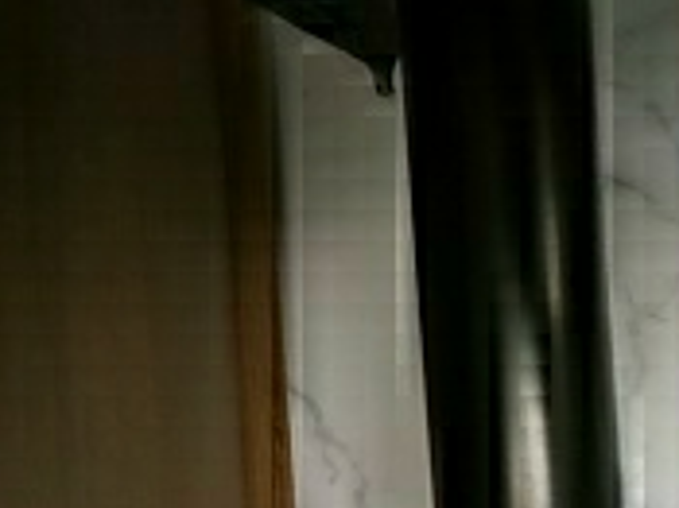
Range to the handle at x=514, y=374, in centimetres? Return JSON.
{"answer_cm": 12.4}
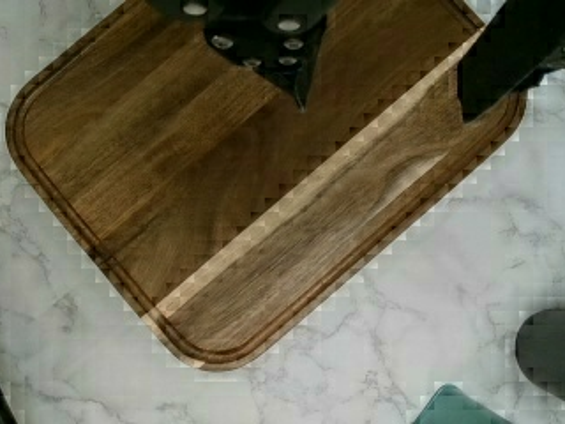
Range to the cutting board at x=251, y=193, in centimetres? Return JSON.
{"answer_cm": 46.6}
